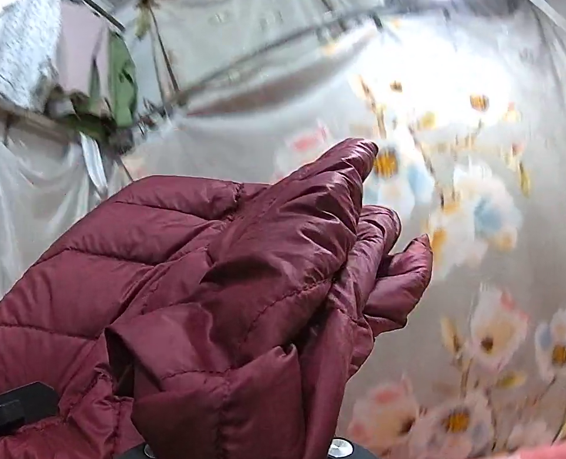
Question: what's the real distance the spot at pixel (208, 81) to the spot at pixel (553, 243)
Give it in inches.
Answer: Approx. 40.5 inches

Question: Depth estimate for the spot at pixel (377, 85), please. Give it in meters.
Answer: Approx. 0.838 meters

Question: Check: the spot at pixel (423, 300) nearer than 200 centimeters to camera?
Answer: Yes

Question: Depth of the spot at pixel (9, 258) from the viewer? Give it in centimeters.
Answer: Approx. 71.4 centimeters

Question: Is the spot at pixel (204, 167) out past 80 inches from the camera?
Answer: No

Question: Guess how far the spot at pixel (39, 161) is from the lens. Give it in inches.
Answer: Approx. 34.9 inches

